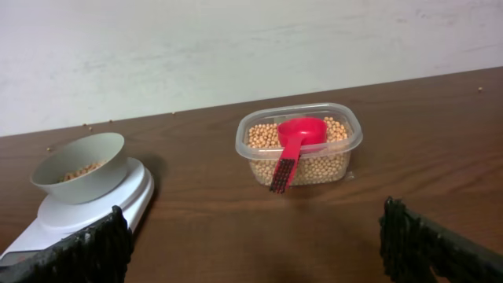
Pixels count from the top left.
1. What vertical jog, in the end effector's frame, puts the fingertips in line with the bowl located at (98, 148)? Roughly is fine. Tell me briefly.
Move the gripper 11 centimeters down.
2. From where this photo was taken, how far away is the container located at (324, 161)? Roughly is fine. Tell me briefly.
About 31 centimeters.
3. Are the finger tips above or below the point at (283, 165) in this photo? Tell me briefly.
In the photo, the finger tips are below the point at (283, 165).
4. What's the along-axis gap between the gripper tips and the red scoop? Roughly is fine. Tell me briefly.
24 centimeters from the fingertips.
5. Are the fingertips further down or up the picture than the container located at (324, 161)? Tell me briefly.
The fingertips are further down in the picture.
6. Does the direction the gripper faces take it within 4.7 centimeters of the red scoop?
No
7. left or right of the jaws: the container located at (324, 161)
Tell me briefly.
Right for the container located at (324, 161).
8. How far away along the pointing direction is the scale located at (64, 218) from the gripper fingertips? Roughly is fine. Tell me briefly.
Looks like 17 centimeters.
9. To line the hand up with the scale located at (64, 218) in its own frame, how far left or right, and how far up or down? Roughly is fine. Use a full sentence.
The gripper should go 23 centimeters to the left and 15 centimeters down.
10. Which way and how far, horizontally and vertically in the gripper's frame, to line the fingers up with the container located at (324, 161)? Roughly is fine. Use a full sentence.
The gripper should go 9 centimeters to the right and 8 centimeters down.
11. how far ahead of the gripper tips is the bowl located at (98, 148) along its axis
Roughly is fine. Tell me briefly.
Roughly 28 centimeters ahead of the tips.
